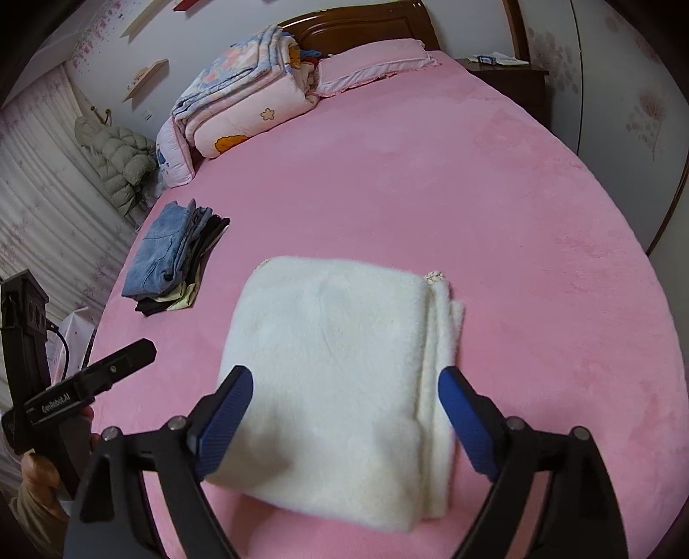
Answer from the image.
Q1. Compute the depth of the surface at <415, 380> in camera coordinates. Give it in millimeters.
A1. around 248 mm

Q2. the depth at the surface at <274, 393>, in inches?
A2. around 10.5 in

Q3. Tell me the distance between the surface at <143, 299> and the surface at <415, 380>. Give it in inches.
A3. around 27.1 in

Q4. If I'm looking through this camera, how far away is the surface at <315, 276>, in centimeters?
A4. around 34.4 cm

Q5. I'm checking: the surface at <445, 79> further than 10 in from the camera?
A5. yes

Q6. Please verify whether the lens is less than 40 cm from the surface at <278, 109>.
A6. no

